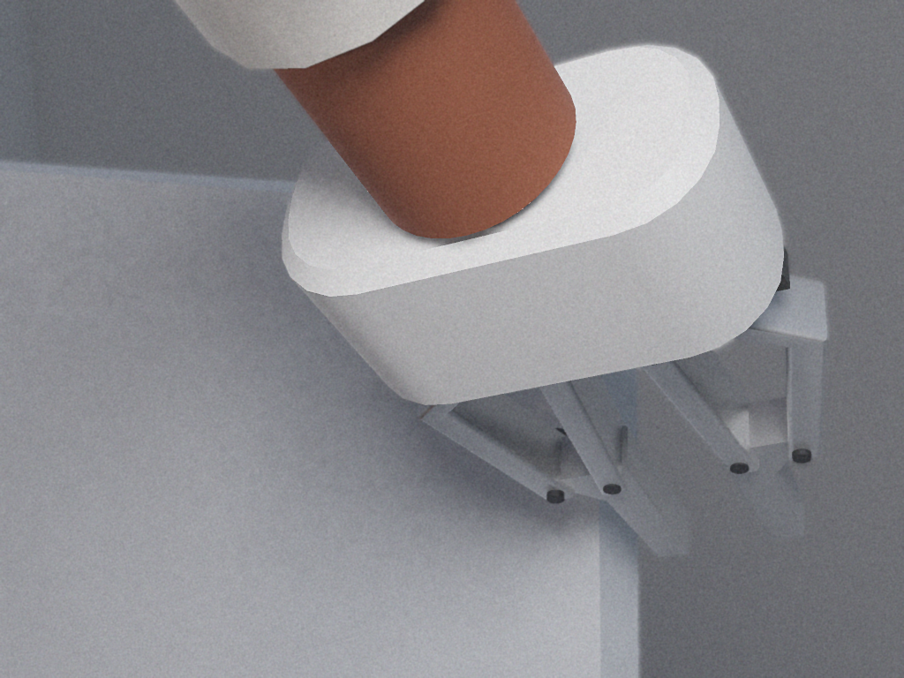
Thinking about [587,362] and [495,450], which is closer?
[587,362]

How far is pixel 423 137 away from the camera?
273mm

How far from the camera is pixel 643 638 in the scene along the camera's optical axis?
279.6 cm

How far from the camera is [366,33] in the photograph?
0.811 ft

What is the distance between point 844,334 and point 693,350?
219.5 centimetres

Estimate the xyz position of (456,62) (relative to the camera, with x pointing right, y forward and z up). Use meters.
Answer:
(0.001, 0.265, 0.046)

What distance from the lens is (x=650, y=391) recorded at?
2.688 m

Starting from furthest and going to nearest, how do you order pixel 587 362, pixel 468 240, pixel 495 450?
pixel 495 450 → pixel 587 362 → pixel 468 240

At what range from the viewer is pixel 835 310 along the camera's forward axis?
8.011ft

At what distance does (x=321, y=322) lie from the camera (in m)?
0.493

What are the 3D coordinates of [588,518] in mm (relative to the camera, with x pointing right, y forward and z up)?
(38, 443, -50)

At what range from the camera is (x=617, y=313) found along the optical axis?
1.006ft

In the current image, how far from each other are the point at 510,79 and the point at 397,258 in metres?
0.045

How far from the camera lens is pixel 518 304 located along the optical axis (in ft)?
1.006

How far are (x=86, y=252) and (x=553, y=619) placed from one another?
217 millimetres

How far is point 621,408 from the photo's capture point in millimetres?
444

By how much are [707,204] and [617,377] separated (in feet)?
0.506

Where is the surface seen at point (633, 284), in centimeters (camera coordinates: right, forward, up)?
(3.4, 29.9, 1.0)

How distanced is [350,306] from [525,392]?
0.471ft

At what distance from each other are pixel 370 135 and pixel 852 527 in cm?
233.4

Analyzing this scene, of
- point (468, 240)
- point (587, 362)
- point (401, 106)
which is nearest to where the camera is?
point (401, 106)

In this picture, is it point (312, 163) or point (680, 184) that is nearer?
point (680, 184)
